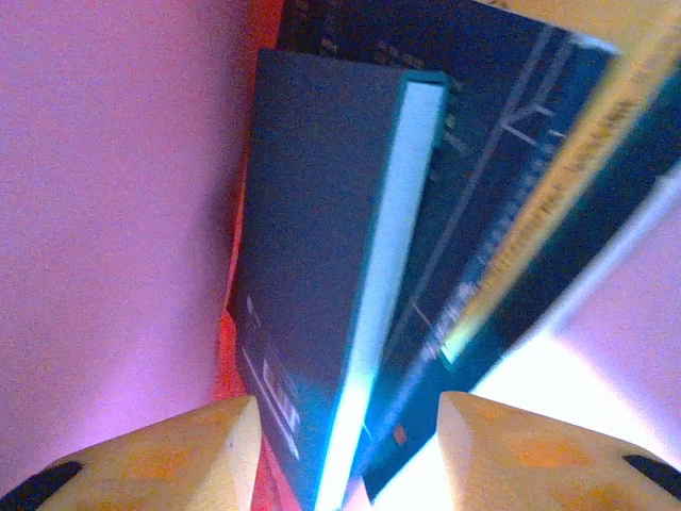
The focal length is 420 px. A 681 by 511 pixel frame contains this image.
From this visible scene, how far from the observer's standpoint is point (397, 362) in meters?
0.12

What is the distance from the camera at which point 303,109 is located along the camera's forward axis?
12.1cm

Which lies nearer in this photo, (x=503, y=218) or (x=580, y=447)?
(x=580, y=447)

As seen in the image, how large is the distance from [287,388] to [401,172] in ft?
0.32

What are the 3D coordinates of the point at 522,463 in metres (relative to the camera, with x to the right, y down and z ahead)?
(0.027, 0.031, 0.062)

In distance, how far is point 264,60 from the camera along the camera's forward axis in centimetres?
14.2

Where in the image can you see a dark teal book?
(310, 245)

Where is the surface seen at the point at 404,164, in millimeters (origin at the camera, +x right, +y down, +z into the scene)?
(14, -21, 98)

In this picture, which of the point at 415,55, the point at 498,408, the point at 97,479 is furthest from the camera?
the point at 415,55

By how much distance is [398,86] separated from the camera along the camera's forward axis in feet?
0.29

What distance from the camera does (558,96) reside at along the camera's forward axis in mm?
75

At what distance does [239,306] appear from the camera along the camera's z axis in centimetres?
19.1

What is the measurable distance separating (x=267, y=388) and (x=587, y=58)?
15.6 centimetres

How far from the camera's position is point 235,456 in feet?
0.25

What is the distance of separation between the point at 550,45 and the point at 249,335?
0.15m

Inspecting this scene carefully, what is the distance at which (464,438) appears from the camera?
75 mm

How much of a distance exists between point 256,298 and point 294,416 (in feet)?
0.16

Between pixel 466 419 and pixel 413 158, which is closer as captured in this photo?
pixel 466 419
